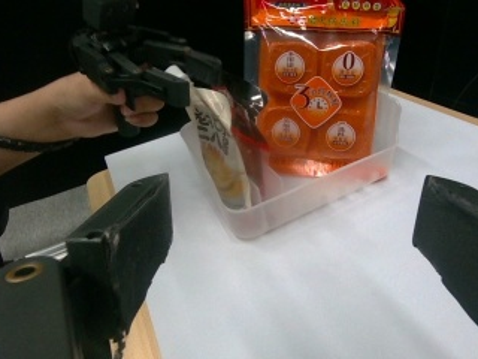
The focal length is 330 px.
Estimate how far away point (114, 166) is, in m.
0.519
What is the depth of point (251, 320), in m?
0.278
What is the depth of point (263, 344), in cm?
26.0
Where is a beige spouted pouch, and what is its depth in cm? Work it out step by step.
Position in the image: (209, 112)
Edges: (198, 88), (247, 207)
Size in the image = √((247 − 198)² + (207 − 88)²) = 129 px
True size ≈ 12.6 cm
Depth = focal length × true size / size in the image = 330 × 12.6 / 129 = 32.2 cm
